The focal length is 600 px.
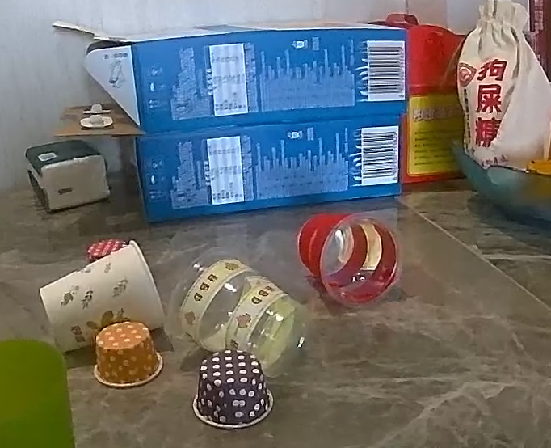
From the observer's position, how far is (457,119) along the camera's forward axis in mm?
758

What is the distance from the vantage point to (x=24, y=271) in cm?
56.7

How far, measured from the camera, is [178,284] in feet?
1.723

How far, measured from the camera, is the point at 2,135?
815mm

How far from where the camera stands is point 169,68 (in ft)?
1.995

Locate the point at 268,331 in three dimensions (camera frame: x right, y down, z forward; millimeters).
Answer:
(-4, 67, 375)

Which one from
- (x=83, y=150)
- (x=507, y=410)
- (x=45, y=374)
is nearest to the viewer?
(x=45, y=374)

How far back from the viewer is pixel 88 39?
2.667 ft

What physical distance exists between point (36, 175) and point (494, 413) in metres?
0.638

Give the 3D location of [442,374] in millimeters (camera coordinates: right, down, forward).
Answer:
(114, 98, 386)

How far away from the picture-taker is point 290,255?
22.78 inches

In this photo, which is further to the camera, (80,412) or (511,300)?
(511,300)

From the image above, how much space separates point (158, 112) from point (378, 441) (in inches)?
16.64

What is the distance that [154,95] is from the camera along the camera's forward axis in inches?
24.17

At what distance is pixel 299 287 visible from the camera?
1.679ft

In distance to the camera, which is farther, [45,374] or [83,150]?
[83,150]

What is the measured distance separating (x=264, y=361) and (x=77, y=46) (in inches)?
24.37

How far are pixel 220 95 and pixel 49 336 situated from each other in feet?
1.036

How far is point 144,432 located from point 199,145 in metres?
0.374

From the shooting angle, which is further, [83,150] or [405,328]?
[83,150]

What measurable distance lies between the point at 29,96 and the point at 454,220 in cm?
60.1

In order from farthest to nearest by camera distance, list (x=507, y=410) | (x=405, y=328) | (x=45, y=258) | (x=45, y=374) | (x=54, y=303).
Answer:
(x=45, y=258) > (x=405, y=328) > (x=54, y=303) > (x=507, y=410) > (x=45, y=374)

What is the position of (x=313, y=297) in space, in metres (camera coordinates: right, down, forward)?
(0.031, 0.060, 0.493)
